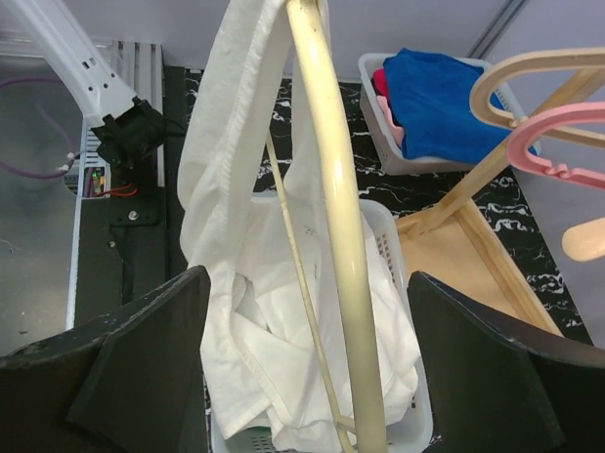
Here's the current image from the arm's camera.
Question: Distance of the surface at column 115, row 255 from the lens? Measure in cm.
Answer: roughly 56.3 centimetres

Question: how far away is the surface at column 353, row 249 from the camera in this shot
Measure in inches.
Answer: roughly 4.3 inches

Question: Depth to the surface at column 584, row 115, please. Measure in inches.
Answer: roughly 10.1 inches

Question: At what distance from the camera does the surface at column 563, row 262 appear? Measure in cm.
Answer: roughly 74.8 centimetres

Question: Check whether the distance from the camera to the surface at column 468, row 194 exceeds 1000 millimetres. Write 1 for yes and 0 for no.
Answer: 0

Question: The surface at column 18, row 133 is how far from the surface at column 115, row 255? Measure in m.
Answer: roughly 0.272 metres

